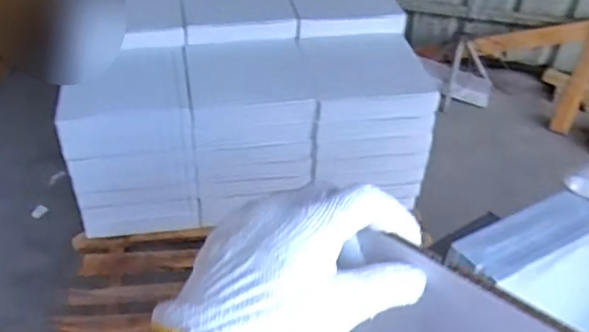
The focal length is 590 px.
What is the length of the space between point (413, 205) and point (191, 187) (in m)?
0.629

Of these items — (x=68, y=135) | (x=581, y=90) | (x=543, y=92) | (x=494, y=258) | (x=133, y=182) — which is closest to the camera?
(x=494, y=258)

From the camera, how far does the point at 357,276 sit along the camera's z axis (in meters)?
0.299

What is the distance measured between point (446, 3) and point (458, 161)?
0.693m

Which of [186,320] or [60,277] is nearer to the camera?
[186,320]

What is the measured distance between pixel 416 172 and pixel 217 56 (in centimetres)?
60.7

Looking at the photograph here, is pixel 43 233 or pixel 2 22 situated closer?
pixel 2 22

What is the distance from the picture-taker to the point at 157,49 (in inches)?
58.49

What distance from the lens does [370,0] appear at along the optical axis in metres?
1.724

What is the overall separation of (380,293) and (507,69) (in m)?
2.313

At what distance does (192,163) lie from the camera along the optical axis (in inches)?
57.88

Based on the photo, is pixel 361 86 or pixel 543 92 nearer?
pixel 361 86

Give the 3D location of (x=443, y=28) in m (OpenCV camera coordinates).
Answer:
(0.623, -0.572, 2.497)

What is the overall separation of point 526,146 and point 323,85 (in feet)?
3.402

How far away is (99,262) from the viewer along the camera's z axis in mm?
1494

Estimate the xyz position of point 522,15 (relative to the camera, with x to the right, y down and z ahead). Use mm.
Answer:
(923, -611, 2433)

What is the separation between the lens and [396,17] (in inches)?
66.28

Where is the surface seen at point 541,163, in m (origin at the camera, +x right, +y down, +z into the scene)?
(0.885, -0.009, 2.155)

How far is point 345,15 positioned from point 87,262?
96.4cm

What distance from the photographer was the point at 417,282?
0.317 m

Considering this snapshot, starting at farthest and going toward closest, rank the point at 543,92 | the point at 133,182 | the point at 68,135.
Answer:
the point at 543,92, the point at 133,182, the point at 68,135

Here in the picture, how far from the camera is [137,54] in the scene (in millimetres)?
1457

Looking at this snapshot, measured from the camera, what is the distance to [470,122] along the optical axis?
2255mm
